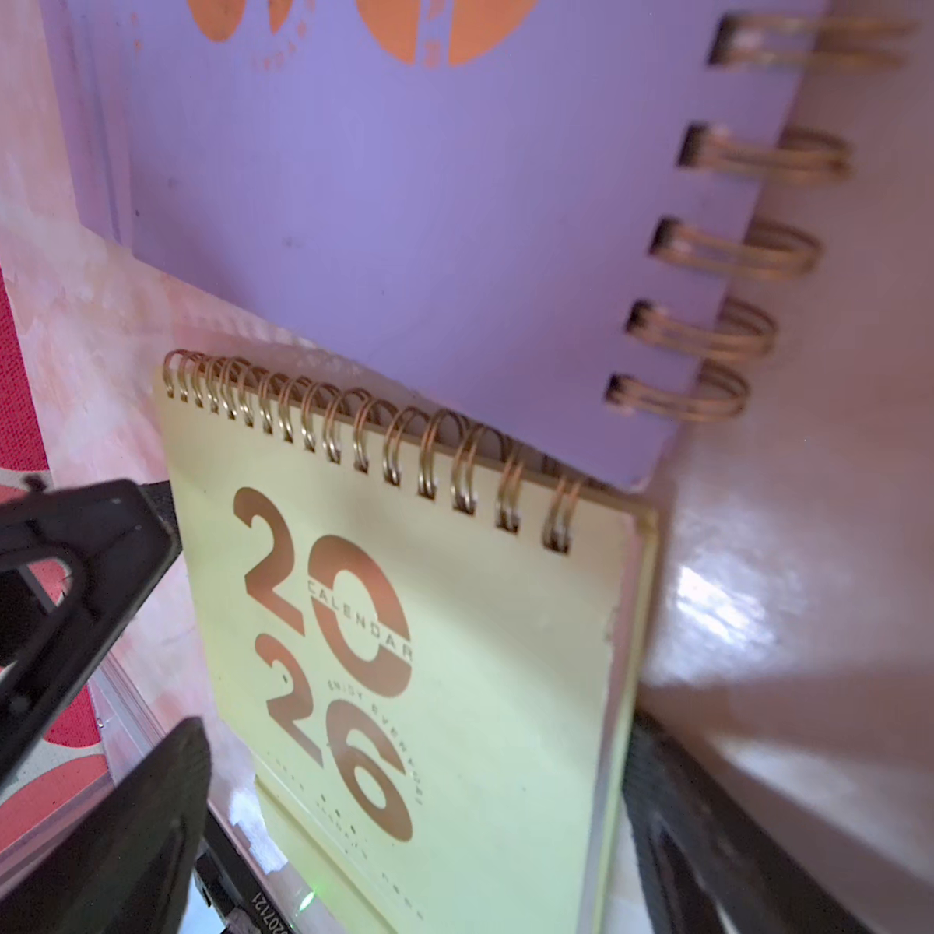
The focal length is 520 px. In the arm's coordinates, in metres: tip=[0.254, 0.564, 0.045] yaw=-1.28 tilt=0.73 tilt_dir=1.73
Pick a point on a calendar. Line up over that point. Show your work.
Calendar: at (427, 646)
Spot straight below the gripper: (462, 699)
Gap right in the image ≈ -0.009 m
Gap up in the image ≈ 0.009 m
Image right, in the arm's axes = (cos(yaw), sin(yaw)) = (cos(-1.28), sin(-1.28)) = (0.287, -0.958)
Image up, in the arm's axes = (-sin(yaw), cos(yaw)) = (0.958, 0.287)
Move = gap right × image right + gap up × image up = -0.009 × (0.287, -0.958) + 0.009 × (0.958, 0.287) = (0.006, 0.011) m
New position = tip + move = (0.254, 0.564) + (0.006, 0.011) = (0.260, 0.575) m
Length of the move = √(0.006² + 0.011²) = 0.013 m
Lined up already (within 0.02 m)? 0.013 < 0.02, so yes
